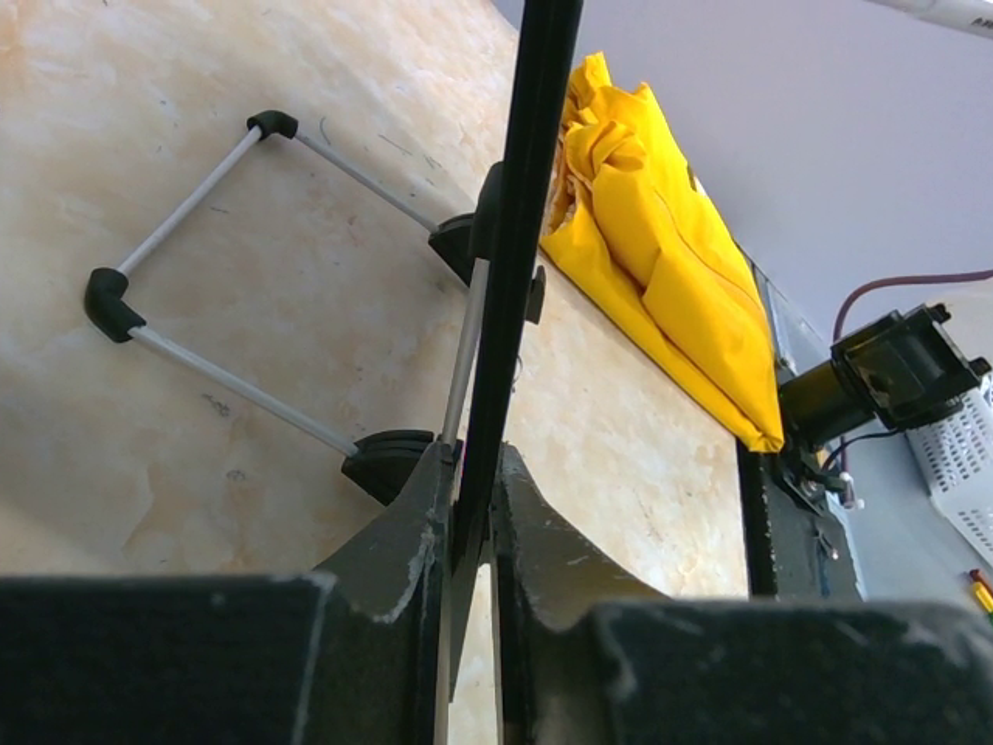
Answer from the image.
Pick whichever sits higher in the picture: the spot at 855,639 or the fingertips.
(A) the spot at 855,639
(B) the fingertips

(B) the fingertips

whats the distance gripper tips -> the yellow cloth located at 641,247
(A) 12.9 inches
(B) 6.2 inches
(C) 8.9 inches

(A) 12.9 inches

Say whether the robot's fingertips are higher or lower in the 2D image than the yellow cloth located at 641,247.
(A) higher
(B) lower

(B) lower

